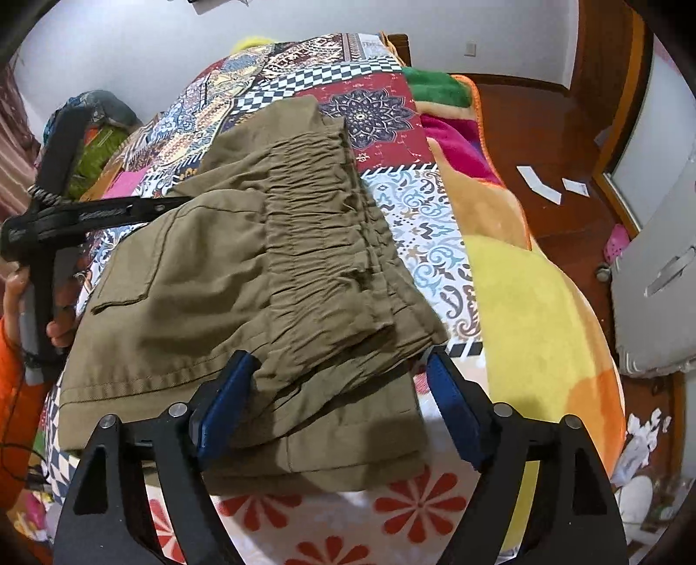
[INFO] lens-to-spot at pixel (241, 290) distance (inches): 5.2
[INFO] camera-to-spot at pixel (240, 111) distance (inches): 12.1
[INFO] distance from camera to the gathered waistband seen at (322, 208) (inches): 5.8
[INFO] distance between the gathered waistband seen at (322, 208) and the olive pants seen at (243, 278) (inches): 2.3
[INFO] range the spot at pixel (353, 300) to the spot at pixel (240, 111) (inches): 14.1
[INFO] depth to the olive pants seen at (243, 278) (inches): 5.2
